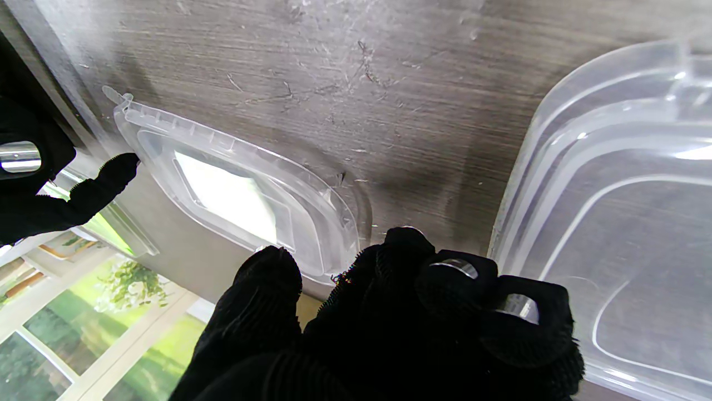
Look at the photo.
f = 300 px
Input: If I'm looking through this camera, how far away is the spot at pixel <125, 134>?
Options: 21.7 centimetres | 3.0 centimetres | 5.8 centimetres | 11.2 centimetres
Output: 21.7 centimetres
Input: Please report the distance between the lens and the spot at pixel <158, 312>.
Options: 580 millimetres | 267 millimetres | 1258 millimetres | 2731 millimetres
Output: 580 millimetres
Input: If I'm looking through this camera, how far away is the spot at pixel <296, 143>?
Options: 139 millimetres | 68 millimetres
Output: 139 millimetres
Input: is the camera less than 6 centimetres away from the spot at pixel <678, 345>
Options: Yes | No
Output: No
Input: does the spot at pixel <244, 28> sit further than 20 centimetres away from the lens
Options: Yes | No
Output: No
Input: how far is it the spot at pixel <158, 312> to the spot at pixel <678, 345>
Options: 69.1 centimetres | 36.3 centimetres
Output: 69.1 centimetres
